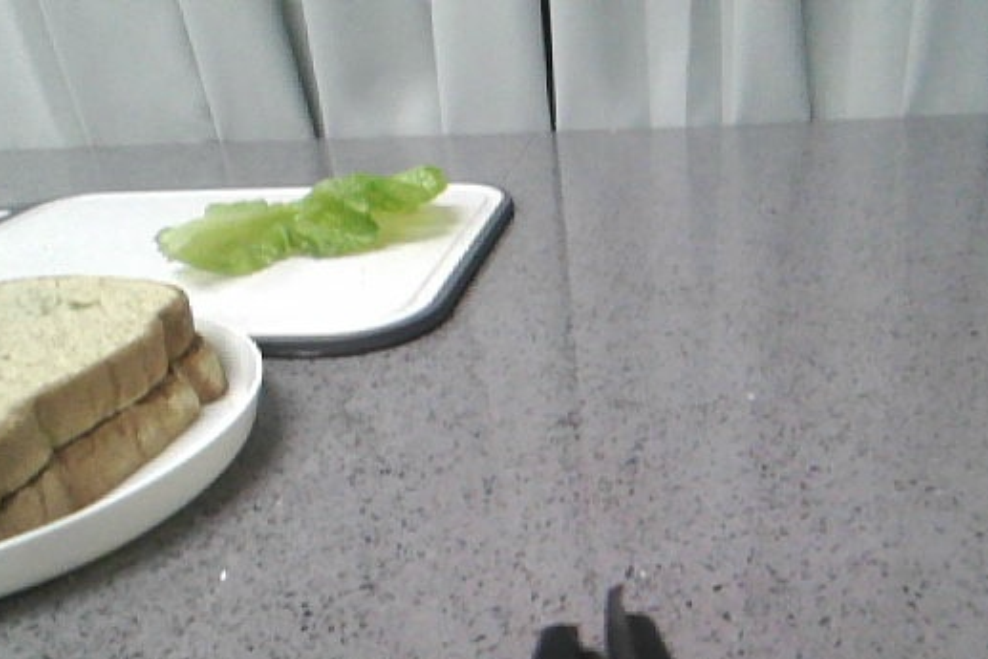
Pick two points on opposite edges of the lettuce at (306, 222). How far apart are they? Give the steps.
True size ≈ 14.2 cm
Endpoints: (160, 250), (434, 198)
Apparent size = sqrt((434 - 160)^2 + (250 - 198)^2) = 279 px
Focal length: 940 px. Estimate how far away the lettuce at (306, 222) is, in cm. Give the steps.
Distance from the camera = focal length * true size / apparent size = 940 * 14.2 / 279 = 47.8 cm
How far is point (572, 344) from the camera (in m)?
0.39
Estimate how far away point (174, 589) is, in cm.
25.7
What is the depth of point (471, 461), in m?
0.31
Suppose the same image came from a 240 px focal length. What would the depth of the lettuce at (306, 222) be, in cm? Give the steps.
Distance from the camera = focal length * true size / apparent size = 240 * 14.2 / 279 = 12.2 cm
